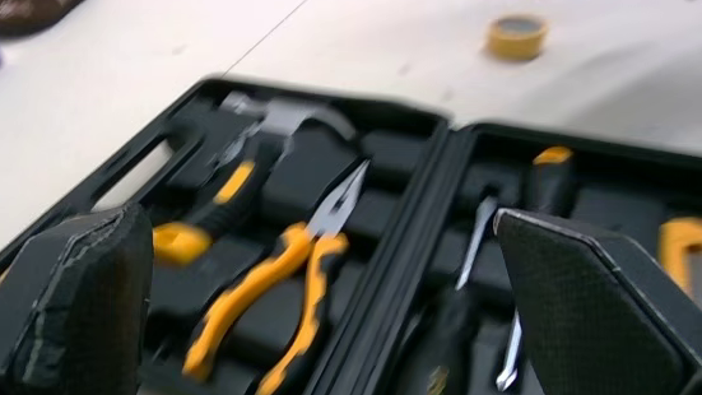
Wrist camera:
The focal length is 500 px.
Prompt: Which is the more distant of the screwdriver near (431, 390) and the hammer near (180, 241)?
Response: That's the hammer.

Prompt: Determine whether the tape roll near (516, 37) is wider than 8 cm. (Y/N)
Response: N

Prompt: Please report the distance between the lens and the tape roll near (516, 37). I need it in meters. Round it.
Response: I'd estimate 0.38 m.

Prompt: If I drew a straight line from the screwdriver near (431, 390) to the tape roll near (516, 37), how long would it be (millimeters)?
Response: I get 314 mm.

